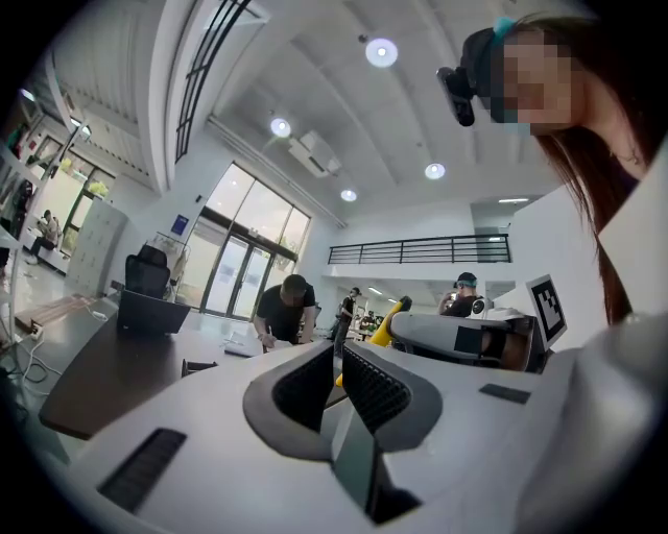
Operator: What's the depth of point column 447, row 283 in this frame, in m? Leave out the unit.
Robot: 3.865
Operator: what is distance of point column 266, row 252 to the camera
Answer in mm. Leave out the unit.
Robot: 4834
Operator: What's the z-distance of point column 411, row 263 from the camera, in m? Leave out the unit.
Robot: 4.409
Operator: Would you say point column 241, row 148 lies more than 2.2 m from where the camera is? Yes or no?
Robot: Yes.
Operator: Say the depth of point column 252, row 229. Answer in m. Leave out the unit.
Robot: 4.429
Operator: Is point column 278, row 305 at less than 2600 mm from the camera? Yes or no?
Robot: Yes.
